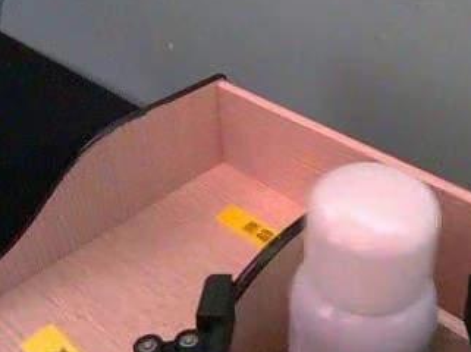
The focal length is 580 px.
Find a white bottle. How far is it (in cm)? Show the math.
Position in the image: (364, 301)
Edges: (293, 287), (435, 292)
Size in pixels = √((435 − 293)² + (292 − 287)²) = 142 px
True size ≈ 4.0 cm
Distance = focal length × true size ÷ size in pixels = 580 × 4.0 ÷ 142 = 16.3 cm
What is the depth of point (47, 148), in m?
0.500
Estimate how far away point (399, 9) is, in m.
0.335
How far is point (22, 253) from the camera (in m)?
0.258
